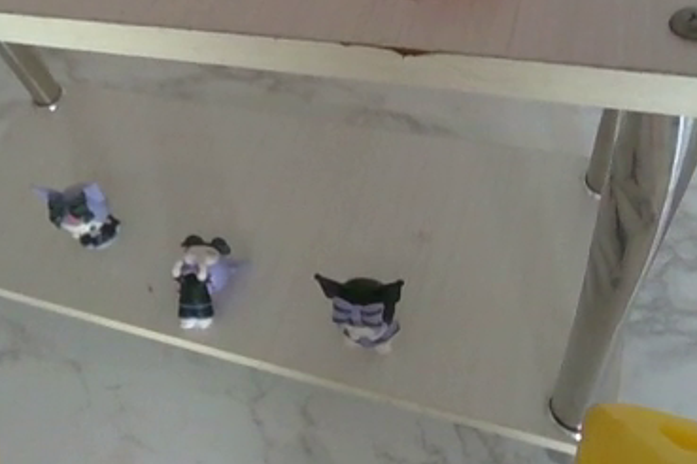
**Question:** After a vertical flip of this frame, where would the dark purple-and-white figurine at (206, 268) appear: right or left?
**Answer:** left

**Question:** With the gripper at the image centre, which of its sides is less likely to bump the dark purple-and-white figurine, left or right?
**Answer:** right

